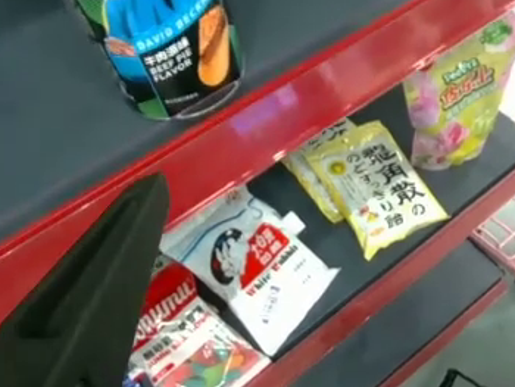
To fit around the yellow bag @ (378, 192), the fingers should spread 12.4 centimeters.
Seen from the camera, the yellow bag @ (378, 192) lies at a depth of 68.2 centimeters.
